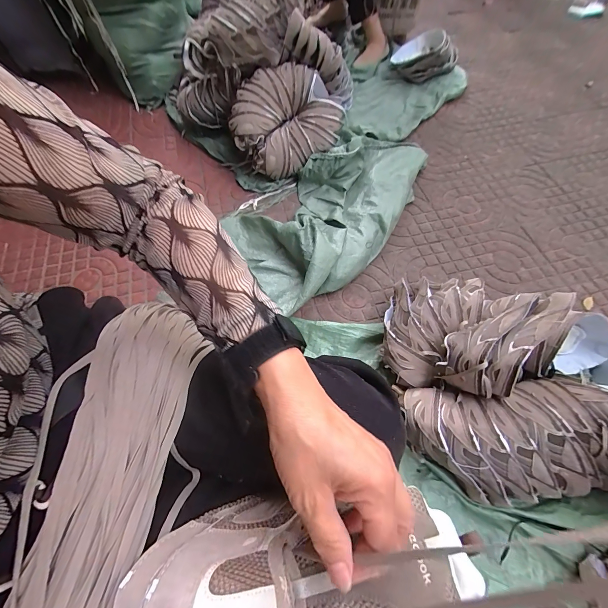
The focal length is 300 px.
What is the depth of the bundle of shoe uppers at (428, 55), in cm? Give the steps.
Opposite edges: (392, 68), (450, 37)
Real size ≈ 26.1 cm
Size in pixels = √((450 − 392)² + (68 − 37)²) = 66 px
Distance = focal length × real size ÷ size in pixels = 300 × 26.1 ÷ 66 = 118.6 cm
